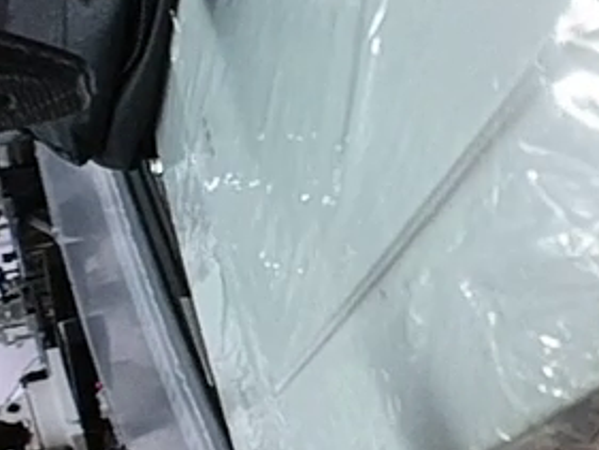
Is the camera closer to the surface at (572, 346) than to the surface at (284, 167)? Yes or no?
Yes.
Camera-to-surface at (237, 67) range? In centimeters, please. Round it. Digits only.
14
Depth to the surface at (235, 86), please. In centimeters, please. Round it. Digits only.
14
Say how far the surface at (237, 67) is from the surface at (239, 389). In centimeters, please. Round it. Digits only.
8
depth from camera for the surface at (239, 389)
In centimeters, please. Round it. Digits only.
18
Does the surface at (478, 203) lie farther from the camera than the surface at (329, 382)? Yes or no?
No.
